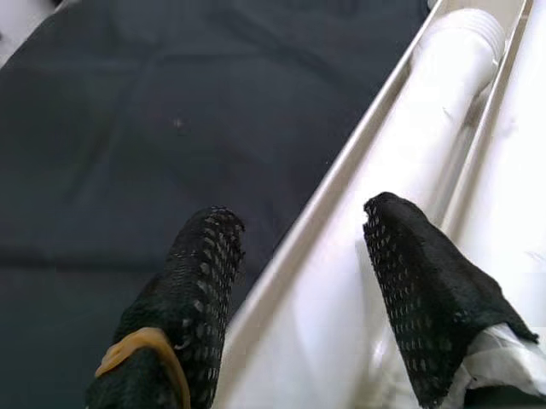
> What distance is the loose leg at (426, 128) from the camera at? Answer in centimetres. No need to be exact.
14 cm
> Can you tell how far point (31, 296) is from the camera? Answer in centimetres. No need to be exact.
17 cm
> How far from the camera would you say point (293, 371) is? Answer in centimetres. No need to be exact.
9 cm
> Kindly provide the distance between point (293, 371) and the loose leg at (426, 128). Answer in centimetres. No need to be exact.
11 cm
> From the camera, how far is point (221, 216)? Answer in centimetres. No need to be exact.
9 cm
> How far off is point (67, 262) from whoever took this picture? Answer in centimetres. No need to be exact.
18 cm
